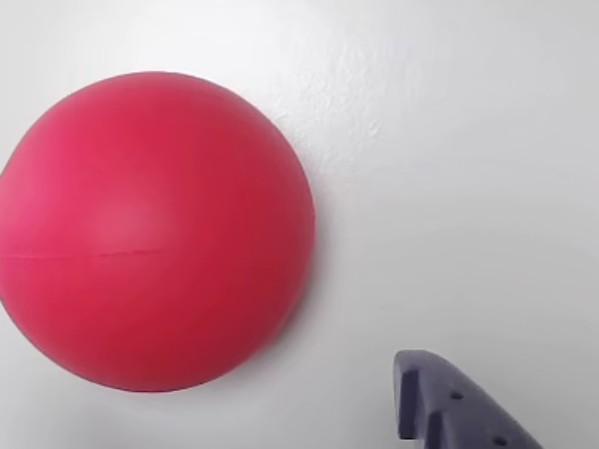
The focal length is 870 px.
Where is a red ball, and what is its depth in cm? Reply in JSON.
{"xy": [153, 215], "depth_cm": 12.3}
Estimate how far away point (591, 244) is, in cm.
18.2
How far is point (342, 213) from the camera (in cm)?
18.1
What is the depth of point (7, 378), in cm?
18.0
